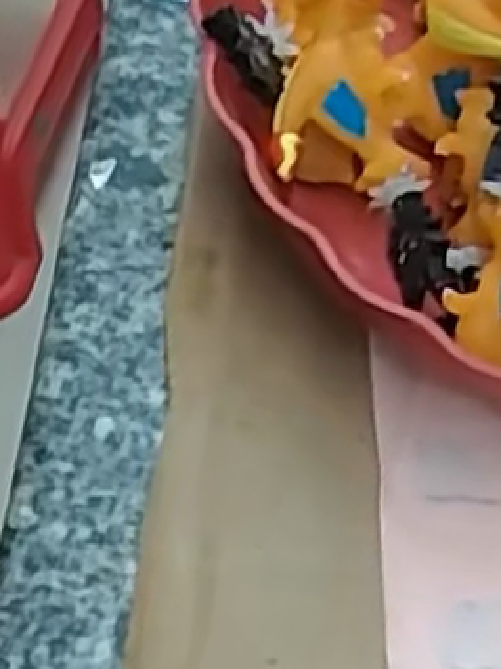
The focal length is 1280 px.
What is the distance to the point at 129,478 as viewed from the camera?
1.059 feet

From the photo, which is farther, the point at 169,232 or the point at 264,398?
the point at 169,232

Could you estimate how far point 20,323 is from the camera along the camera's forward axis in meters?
1.237

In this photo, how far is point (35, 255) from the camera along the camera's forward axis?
48.84 inches

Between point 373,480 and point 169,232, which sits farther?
point 169,232

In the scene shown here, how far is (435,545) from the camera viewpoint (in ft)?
1.001

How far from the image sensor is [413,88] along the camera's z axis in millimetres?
350

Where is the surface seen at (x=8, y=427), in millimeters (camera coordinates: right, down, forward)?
(-231, 90, 1265)

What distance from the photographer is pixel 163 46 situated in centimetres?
40.1

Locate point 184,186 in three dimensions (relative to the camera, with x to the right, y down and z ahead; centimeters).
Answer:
(-1.8, -4.1, 36.9)

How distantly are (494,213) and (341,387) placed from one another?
0.059 m

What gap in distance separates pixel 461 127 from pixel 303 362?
7.4cm

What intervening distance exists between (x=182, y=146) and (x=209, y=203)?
0.079 ft

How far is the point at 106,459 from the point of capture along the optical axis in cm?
32.5

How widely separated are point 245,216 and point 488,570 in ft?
0.388

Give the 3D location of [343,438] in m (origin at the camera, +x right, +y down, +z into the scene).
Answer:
(0.023, 0.026, 0.321)

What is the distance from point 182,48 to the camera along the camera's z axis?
401mm

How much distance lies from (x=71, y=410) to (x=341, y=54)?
0.118m

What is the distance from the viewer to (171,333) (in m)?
0.343

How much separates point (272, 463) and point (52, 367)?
2.49 inches
